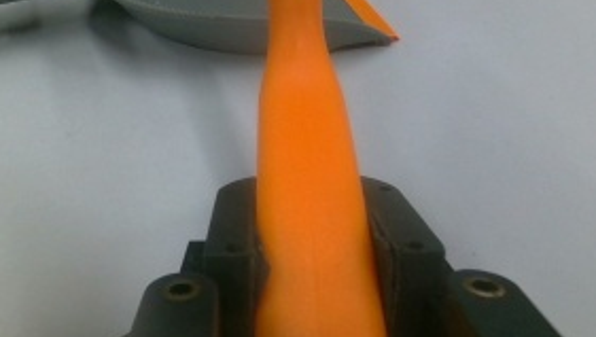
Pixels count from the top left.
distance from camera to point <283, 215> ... 0.085 meters
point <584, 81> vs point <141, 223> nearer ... Point <141, 223>
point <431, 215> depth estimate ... 0.177 meters
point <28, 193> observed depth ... 0.179 meters
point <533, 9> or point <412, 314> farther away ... Point <533, 9>
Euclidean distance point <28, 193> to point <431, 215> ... 0.160 meters
